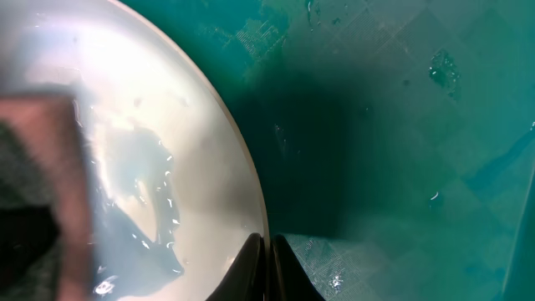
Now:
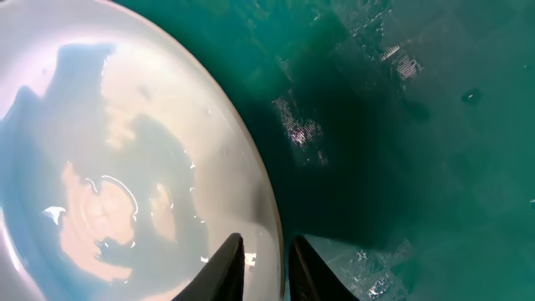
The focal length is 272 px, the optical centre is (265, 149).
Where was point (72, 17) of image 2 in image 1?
out of view
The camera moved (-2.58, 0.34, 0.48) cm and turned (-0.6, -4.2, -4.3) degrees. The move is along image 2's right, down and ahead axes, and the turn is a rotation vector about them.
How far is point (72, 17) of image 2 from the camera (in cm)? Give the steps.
Match in image 1: out of view, so can't triangulate
Depth ≈ 10.5 cm
